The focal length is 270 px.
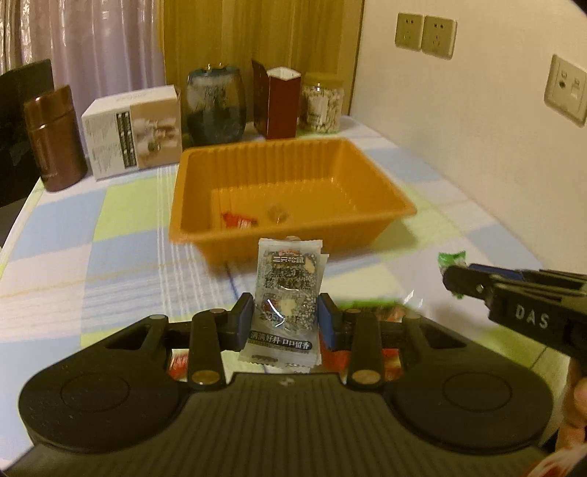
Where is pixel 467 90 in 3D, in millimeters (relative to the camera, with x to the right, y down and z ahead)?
(343, -269, 385)

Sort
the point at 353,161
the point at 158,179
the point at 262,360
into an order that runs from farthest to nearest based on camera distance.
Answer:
the point at 158,179 → the point at 353,161 → the point at 262,360

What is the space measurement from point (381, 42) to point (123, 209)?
2.226 ft

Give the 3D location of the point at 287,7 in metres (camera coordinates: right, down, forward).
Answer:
(0.002, -0.521, 0.482)

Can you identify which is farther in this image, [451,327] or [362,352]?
[451,327]

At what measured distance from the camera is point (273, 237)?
265 millimetres

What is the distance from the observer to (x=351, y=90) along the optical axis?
70.0 centimetres

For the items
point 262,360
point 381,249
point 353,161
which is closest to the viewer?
point 262,360

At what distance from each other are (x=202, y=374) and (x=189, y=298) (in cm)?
22.0

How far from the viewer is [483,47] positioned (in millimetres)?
311

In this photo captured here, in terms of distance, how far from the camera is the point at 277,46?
1.782ft

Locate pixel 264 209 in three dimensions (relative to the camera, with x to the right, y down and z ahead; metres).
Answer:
(-0.030, -0.031, 0.383)

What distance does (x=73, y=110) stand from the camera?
0.364 meters

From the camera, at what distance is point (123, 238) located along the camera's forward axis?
0.320 metres

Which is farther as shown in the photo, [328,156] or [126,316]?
[328,156]

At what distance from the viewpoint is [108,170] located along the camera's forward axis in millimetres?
421

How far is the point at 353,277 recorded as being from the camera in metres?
0.298

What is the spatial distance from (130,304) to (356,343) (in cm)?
25.4

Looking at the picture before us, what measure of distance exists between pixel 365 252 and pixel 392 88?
0.472 m

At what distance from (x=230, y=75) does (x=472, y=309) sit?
542 millimetres

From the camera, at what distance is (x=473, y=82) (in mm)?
366

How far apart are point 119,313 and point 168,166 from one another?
0.316m
